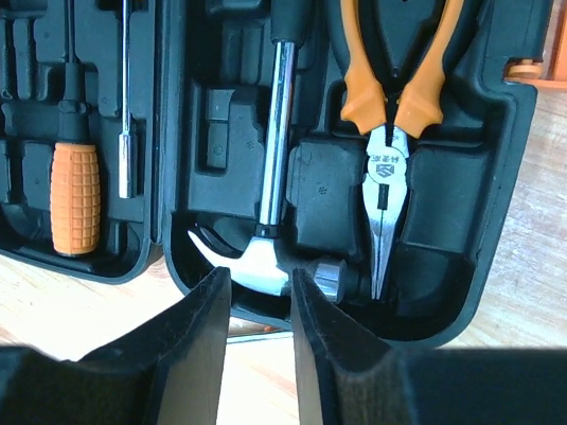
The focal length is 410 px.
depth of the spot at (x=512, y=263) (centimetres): 18
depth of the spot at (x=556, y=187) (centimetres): 17
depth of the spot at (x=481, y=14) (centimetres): 15
